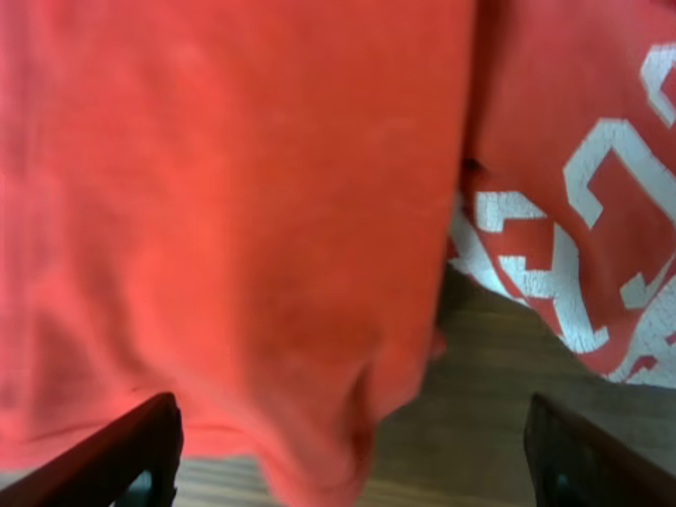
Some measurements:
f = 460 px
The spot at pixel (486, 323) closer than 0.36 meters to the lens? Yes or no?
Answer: yes
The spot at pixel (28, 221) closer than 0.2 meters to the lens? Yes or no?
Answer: yes
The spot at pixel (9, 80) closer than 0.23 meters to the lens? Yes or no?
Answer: yes
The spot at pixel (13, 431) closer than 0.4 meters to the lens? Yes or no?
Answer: yes
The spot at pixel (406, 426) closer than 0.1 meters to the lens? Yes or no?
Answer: no
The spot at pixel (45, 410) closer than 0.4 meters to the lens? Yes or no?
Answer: yes
